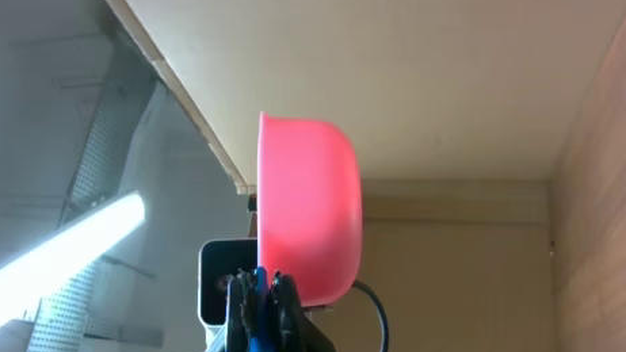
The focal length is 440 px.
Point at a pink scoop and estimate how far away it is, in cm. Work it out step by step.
Location: (309, 192)
Edge pixels: (309, 121), (309, 305)
Apparent size = 305 - 121 = 184 px
True size ≈ 6.6 cm
Depth = focal length * true size / apparent size = 440 * 6.6 / 184 = 15.8 cm
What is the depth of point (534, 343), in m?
0.896
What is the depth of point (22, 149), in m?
2.215
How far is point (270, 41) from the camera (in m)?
0.754
